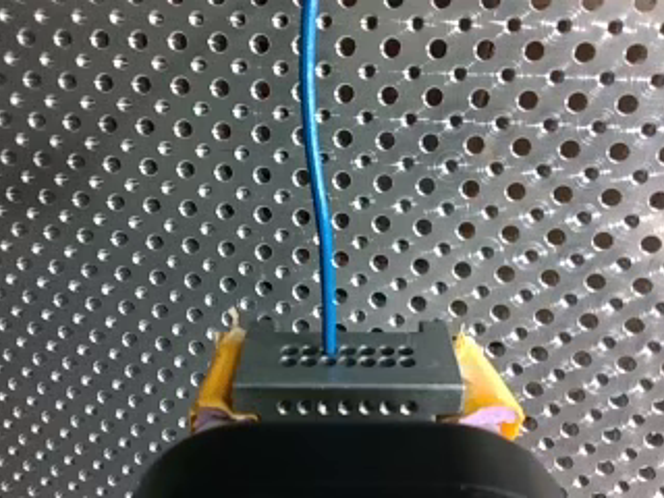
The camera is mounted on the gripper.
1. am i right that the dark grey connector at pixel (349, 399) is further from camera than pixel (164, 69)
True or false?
False
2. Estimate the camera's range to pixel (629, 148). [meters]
0.268m, roughly.
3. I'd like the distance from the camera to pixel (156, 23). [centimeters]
About 29.6cm from the camera.
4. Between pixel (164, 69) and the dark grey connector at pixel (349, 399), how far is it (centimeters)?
It's about 23.2cm.
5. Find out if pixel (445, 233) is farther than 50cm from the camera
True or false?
False
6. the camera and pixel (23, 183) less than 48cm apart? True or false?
True
